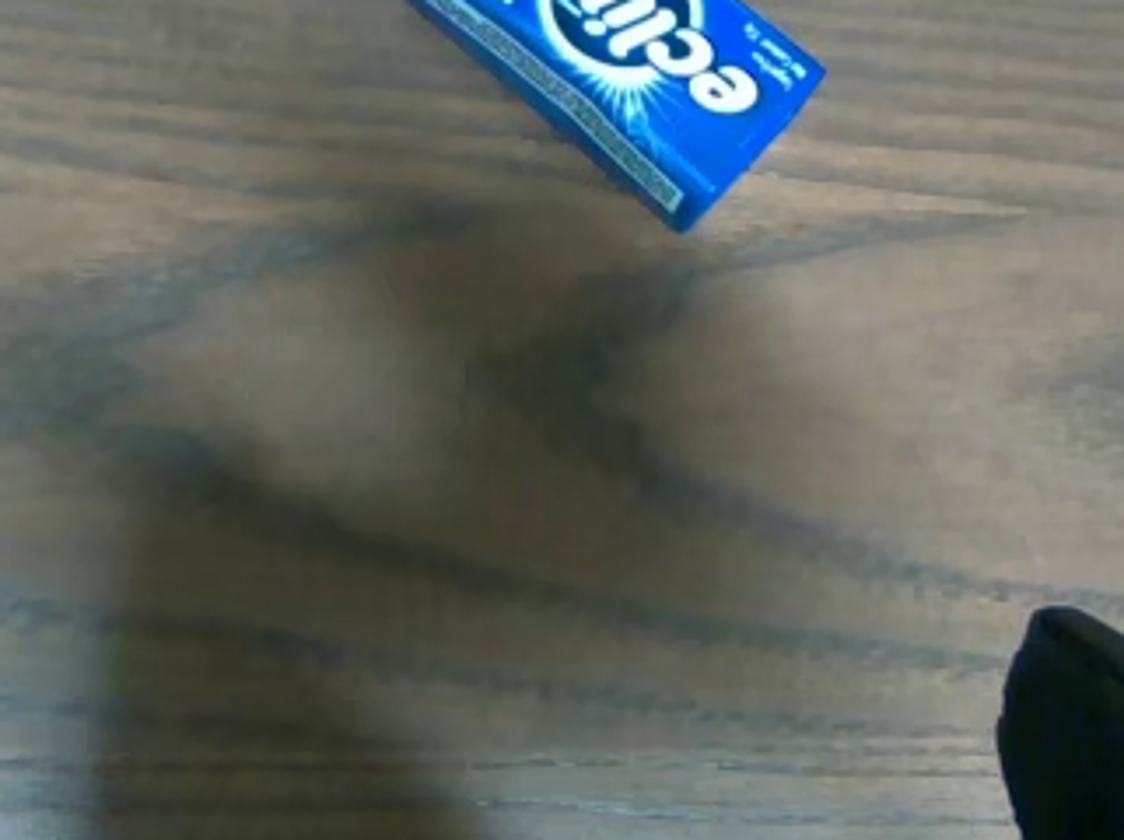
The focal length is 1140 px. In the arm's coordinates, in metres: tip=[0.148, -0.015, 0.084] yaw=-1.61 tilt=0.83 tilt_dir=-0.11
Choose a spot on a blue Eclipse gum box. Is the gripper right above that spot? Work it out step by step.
Blue Eclipse gum box: pixel (663, 75)
Where the gripper would land: (423, 688)
Error right in the picture ≈ 0.041 m
Error up in the picture ≈ 0.104 m
Picture right, in the arm's axes = (cos(yaw), sin(yaw)) = (cos(-1.61), sin(-1.61)) = (-0.039, -0.999)
Picture up, in the arm's axes = (-sin(yaw), cos(yaw)) = (0.999, -0.039)
Move = error right × picture right + error up × picture up = 0.041 × (-0.039, -0.999) + 0.104 × (0.999, -0.039) = (0.102, -0.045) m
Target = tip + move = (0.148, -0.015) + (0.102, -0.045) = (0.250, -0.060) m
Distance to move = √(0.102² + (-0.045)²) = 0.111 m
Lined up (within 0.02 m)? 0.111 ≥ 0.02, so no
